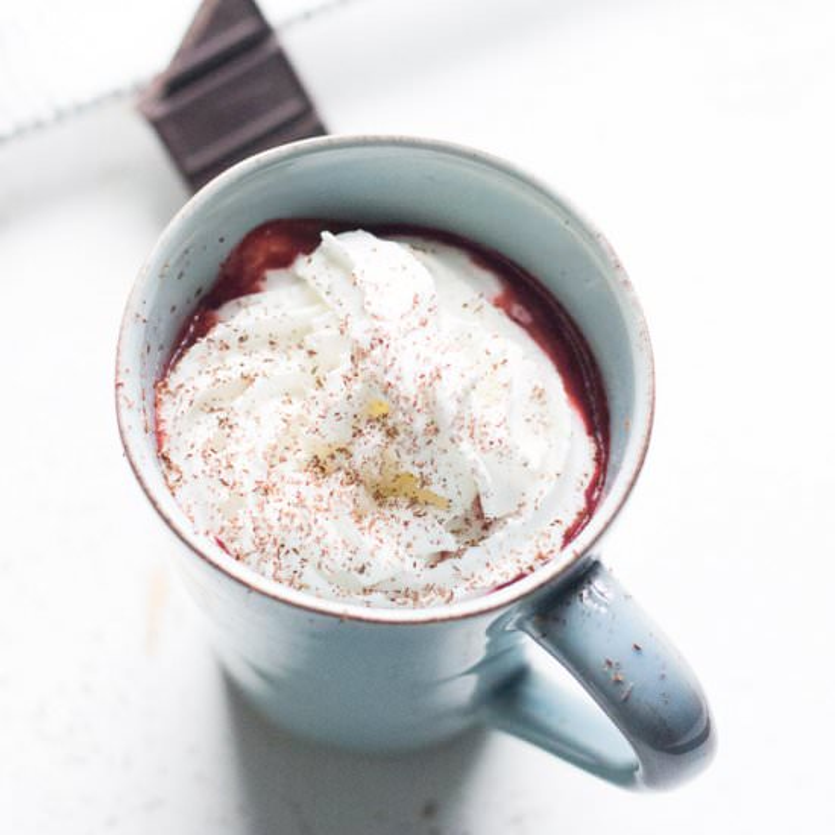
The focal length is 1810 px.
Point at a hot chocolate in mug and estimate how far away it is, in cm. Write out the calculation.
Location: (459, 638)
Endpoints: (286, 146), (618, 784)
Apparent size = √((618 − 286)² + (784 − 146)²) = 719 px
Physical size ≈ 12.1 cm
Depth = focal length × physical size / apparent size = 1810 × 12.1 / 719 = 30.5 cm
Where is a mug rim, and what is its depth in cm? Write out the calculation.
Location: (398, 612)
Endpoints: (211, 179), (557, 580)
Apparent size = √((557 − 211)² + (580 − 179)²) = 530 px
Physical size ≈ 8.0 cm
Depth = focal length × physical size / apparent size = 1810 × 8.0 / 530 = 27.3 cm
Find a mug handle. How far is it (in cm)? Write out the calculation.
Location: (617, 682)
Endpoints: (535, 606), (686, 776)
Apparent size = √((686 − 535)² + (776 − 606)²) = 227 px
Physical size ≈ 3.6 cm
Depth = focal length × physical size / apparent size = 1810 × 3.6 / 227 = 28.7 cm
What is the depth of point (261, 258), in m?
0.319
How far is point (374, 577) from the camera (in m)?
0.286
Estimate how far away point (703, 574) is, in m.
0.406
